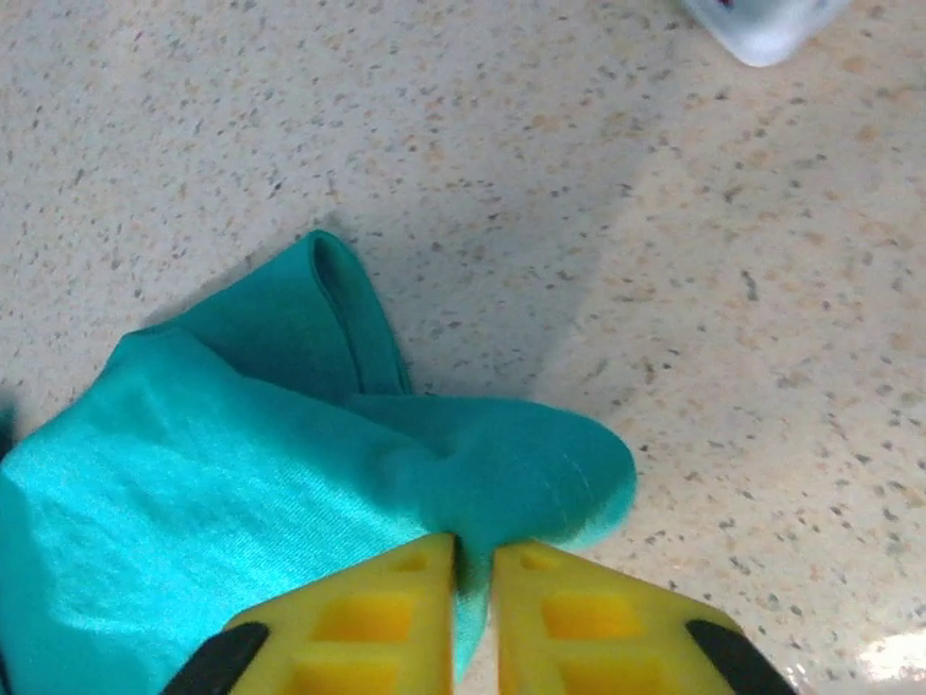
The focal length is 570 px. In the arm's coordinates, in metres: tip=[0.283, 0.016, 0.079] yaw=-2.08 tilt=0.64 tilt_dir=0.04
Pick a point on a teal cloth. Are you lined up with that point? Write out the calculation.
Teal cloth: pixel (252, 448)
Going straight down, the gripper lands at: (473, 563)
Offset right in the image ≈ -0.071 m
Offset up in the image ≈ 0.015 m
Image right, in the arm's axes = (cos(yaw), sin(yaw)) = (cos(-2.08), sin(-2.08)) = (-0.487, -0.873)
Image up, in the arm's axes = (-sin(yaw), cos(yaw)) = (0.873, -0.487)
Move = offset right × image right + offset up × image up = -0.071 × (-0.487, -0.873) + 0.015 × (0.873, -0.487) = (0.048, 0.055) m
New position = tip + move = (0.283, 0.016) + (0.048, 0.055) = (0.331, 0.071) m
Length of the move = √(0.048² + 0.055²) = 0.073 m
Lined up (within 0.02 m)? 0.073 ≥ 0.02, so no
